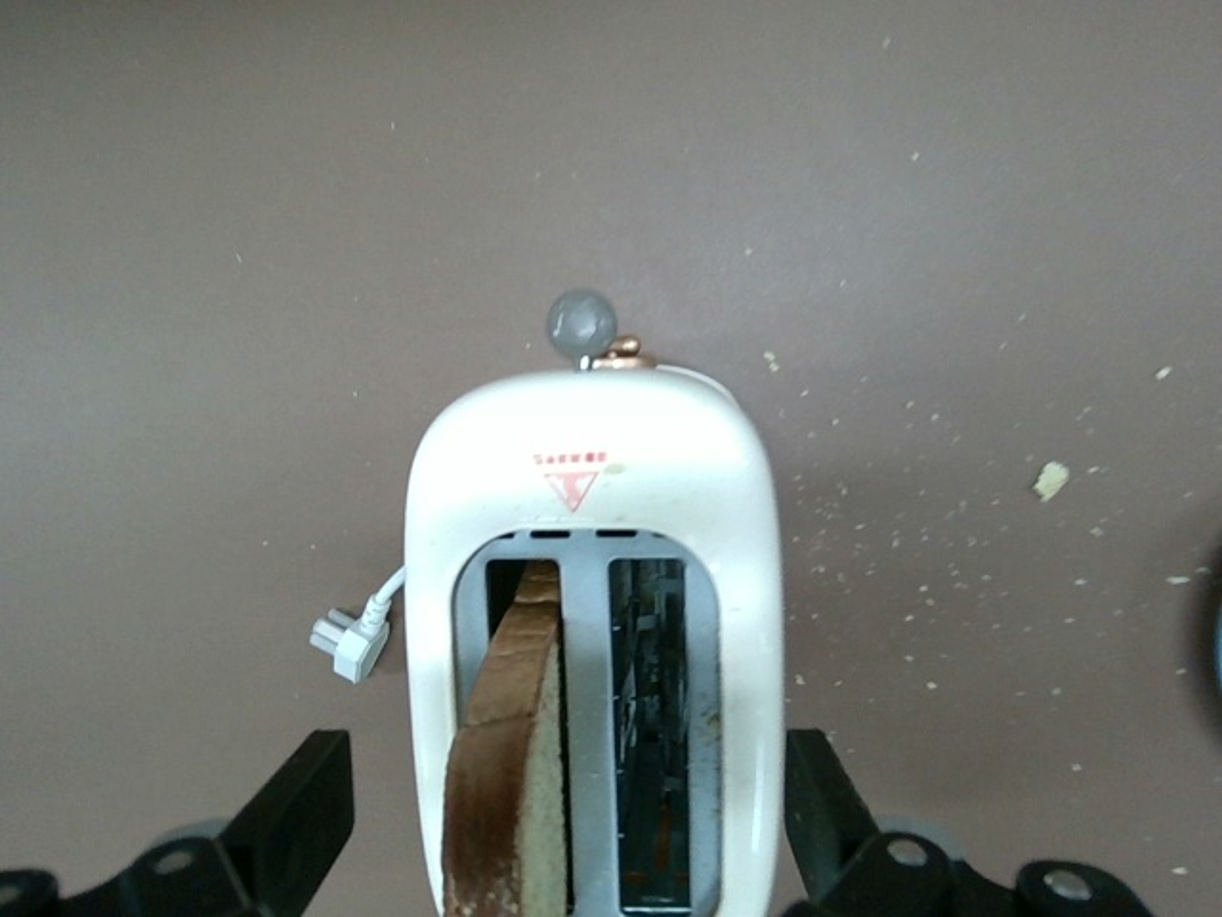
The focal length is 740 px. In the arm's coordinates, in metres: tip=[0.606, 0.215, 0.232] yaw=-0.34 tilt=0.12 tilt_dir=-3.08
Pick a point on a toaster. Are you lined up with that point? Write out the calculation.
Toaster: pixel (594, 459)
Spot straight below the gripper: (615, 617)
Gap right in the image ≈ -0.005 m
Gap up in the image ≈ 0.054 m
Image right, in the arm's axes = (cos(yaw), sin(yaw)) = (cos(-0.34), sin(-0.34)) = (0.943, -0.333)
Image up, in the arm's axes = (-sin(yaw), cos(yaw)) = (0.333, 0.943)
Move = gap right * image right + gap up * image up = -0.005 * (0.943, -0.333) + 0.054 * (0.333, 0.943) = (0.013, 0.053) m
Target = tip + move = (0.606, 0.215) + (0.013, 0.053) = (0.619, 0.268) m
Length of the move = sqrt(0.013^2 + 0.053^2) = 0.055 m
Lined up (within 0.02 m)? 0.055 >= 0.02, so no
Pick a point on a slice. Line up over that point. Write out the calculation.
Slice: pixel (508, 767)
Spot straight below the gripper: (615, 617)
Gap right in the image ≈ -0.020 m
Gap up in the image ≈ -0.018 m
Image right, in the arm's axes = (cos(yaw), sin(yaw)) = (cos(-0.34), sin(-0.34)) = (0.943, -0.333)
Image up, in the arm's axes = (-sin(yaw), cos(yaw)) = (0.333, 0.943)
Move = gap right * image right + gap up * image up = -0.020 * (0.943, -0.333) + (-0.018) * (0.333, 0.943) = (-0.025, -0.010) m
Target = tip + move = (0.606, 0.215) + (-0.025, -0.010) = (0.581, 0.205) m
Length of the move = sqrt((-0.025)^2 + (-0.010)^2) = 0.027 m
Lined up already (within 0.02 m)? 0.027 >= 0.02, so no
